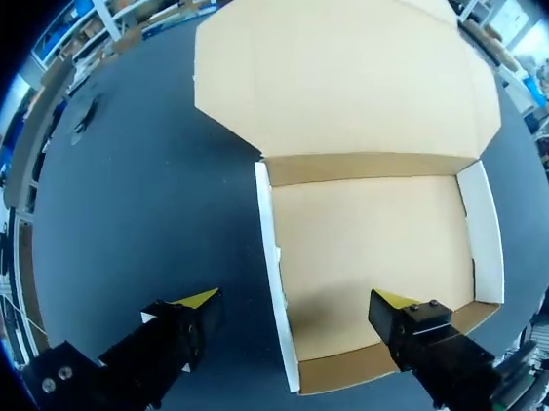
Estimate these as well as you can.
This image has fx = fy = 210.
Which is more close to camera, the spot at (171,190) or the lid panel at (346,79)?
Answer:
Pretty sure it's the lid panel at (346,79).
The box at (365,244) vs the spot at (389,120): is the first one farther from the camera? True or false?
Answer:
true
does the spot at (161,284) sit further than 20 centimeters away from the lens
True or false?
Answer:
false
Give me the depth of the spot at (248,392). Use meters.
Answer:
Maybe 0.115 meters.
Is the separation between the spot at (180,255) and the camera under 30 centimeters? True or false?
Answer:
true
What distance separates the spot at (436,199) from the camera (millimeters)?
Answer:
Around 146 millimeters.
